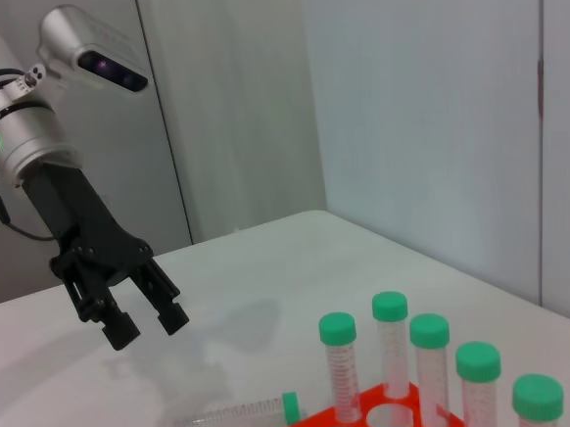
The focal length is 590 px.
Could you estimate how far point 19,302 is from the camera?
77.0cm

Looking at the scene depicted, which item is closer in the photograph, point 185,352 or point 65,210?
point 65,210

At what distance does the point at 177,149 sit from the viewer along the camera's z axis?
6.541 ft

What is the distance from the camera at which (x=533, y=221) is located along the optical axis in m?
0.569

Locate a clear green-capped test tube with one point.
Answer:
(238, 411)

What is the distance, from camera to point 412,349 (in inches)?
20.30

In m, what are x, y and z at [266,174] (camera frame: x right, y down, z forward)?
(-0.042, -0.090, 1.379)

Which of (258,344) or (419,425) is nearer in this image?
(419,425)

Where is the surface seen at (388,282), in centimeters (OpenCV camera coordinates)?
(12.0, 8.0, 68.6)

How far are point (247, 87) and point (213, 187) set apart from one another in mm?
494

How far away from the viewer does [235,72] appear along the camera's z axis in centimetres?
136.9

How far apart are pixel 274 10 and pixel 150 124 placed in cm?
96.6

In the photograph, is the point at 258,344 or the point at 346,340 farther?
the point at 258,344

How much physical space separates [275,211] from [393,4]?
78.5 cm

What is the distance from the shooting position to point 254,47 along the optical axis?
1242 millimetres

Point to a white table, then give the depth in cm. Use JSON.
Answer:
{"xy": [296, 246], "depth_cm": 83.0}

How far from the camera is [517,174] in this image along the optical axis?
569 millimetres

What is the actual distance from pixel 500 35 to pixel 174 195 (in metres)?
1.643

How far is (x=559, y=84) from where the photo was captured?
1.631ft

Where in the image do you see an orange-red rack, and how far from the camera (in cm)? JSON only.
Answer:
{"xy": [364, 422], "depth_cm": 36.2}
